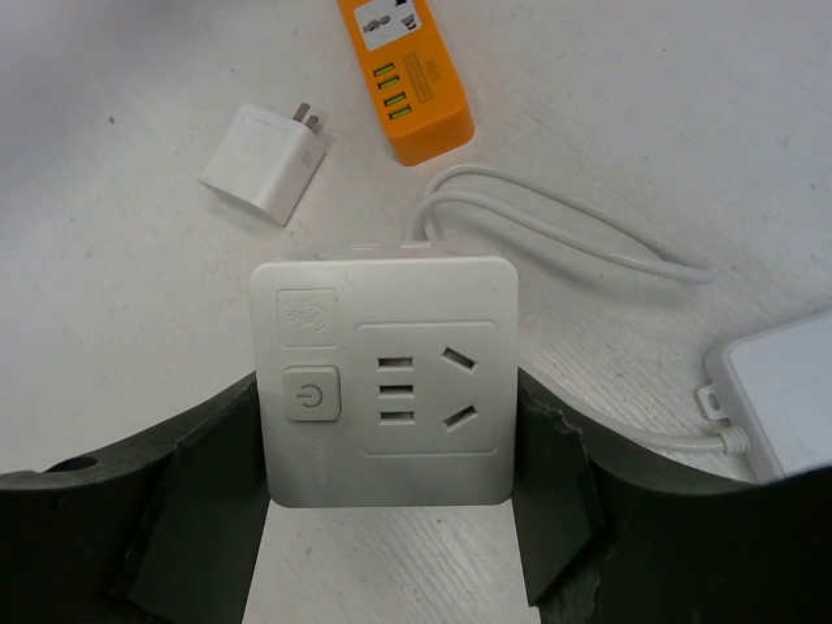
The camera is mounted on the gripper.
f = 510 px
The white plug is the target. Which way does the orange strip have to move in the image to reach it, right or left?
1. left
2. right
1

In the image, is the white plug up or down from the white socket cube at (385, 312)?
1. down
2. up
2

Does the white plug come in narrower than 0.09 m?
1. Yes
2. No
1

The white socket cube at (385, 312) is the target. Does the orange strip need to go farther from the camera or closer to it to reach it? Pick one.
1. closer
2. farther
1

The white plug doesn't move, so does the white socket cube at (385, 312) have to travel farther from the camera or closer to the camera to get to it?
1. farther
2. closer
1

To head to the orange strip, should the white socket cube at (385, 312) move down or up in the image?
1. up
2. down
1

